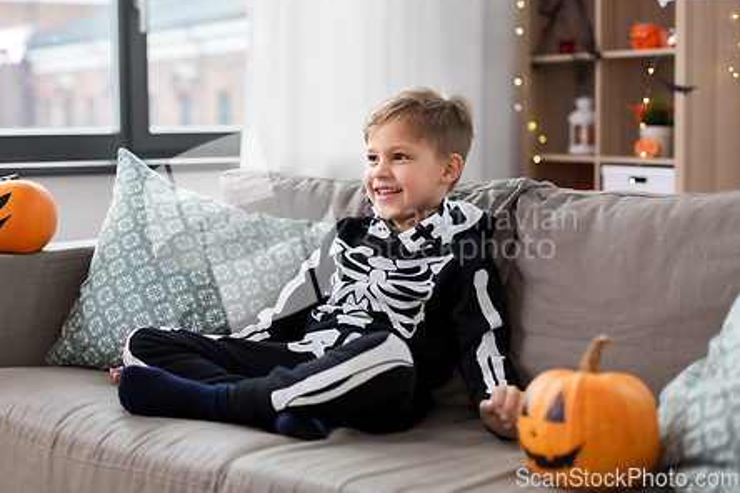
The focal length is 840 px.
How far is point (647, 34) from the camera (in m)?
3.172
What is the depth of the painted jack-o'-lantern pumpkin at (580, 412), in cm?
109.3
